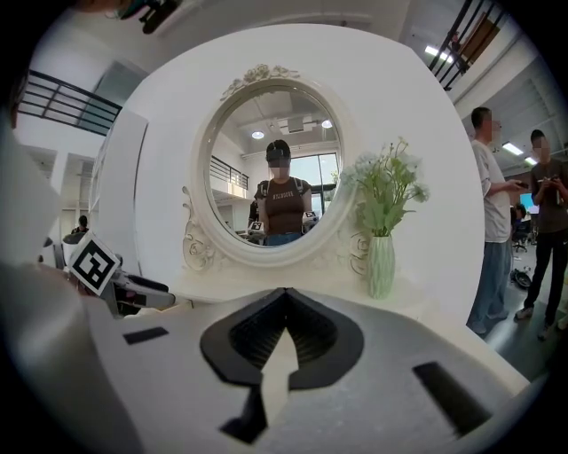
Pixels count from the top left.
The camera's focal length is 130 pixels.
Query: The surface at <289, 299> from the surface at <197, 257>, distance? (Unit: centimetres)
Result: 43.9 cm
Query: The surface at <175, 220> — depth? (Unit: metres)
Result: 0.438 m
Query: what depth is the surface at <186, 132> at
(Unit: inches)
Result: 16.8 in
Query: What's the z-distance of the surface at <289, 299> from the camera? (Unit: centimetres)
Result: 9.4 cm
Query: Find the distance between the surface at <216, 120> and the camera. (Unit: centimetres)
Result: 39.6 cm
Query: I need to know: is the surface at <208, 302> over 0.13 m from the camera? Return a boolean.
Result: true
